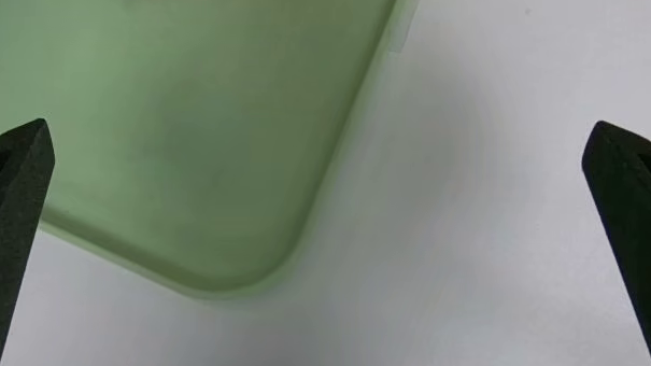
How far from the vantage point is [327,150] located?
256 millimetres

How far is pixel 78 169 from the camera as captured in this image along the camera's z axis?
26.1cm

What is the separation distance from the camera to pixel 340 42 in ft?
0.85

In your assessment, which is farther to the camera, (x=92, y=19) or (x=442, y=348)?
(x=92, y=19)

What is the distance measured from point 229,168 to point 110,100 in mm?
55

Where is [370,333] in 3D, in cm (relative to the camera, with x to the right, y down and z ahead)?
(1.5, 5.2, 24.7)

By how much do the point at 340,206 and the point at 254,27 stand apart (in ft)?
0.25

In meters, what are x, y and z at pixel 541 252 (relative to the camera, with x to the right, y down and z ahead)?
(0.073, 0.024, 0.247)

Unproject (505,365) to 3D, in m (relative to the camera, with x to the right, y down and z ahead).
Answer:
(0.060, 0.061, 0.242)

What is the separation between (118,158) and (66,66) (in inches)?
1.75

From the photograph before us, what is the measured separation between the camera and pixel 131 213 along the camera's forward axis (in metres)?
0.26

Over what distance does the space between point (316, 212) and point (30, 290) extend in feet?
0.37

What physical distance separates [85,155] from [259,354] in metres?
0.10

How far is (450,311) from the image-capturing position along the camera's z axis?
0.25 meters

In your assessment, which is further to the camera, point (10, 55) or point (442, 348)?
point (10, 55)

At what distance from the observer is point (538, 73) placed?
0.836ft

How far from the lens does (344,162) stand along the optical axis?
25.5 centimetres

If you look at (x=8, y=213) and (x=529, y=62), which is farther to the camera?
(x=529, y=62)

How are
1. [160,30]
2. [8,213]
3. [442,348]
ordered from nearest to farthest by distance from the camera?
[8,213]
[442,348]
[160,30]

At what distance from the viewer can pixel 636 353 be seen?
0.788 ft

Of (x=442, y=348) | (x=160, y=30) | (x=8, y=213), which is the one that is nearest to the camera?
(x=8, y=213)

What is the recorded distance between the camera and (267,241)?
253 mm

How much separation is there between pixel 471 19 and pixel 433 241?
82 mm
